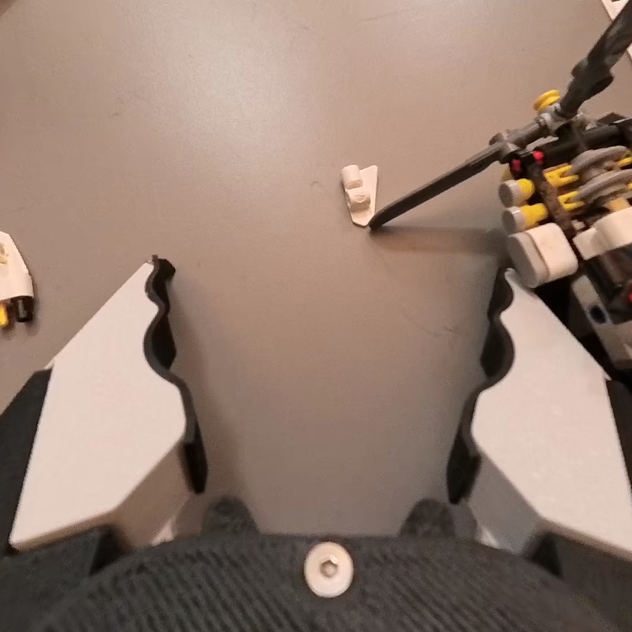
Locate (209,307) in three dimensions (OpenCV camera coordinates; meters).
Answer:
(-0.038, -0.003, 0.147)

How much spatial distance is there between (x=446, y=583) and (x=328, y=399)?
91mm

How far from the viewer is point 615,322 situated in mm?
92

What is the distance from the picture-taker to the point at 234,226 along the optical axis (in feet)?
0.499

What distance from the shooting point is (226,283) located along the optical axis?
149 mm

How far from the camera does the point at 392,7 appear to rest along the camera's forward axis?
166 millimetres

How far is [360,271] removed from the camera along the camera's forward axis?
0.485ft

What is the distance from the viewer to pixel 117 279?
0.150 meters

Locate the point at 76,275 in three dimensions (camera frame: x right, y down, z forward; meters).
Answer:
(-0.088, -0.015, 0.150)

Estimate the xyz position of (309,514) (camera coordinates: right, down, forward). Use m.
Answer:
(-0.002, 0.064, 0.135)

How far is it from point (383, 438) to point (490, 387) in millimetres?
63

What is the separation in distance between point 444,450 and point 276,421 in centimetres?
5.7

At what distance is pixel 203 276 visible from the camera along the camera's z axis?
14.9 centimetres

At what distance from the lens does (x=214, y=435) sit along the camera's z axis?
0.459 feet

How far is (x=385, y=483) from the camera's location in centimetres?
13.6
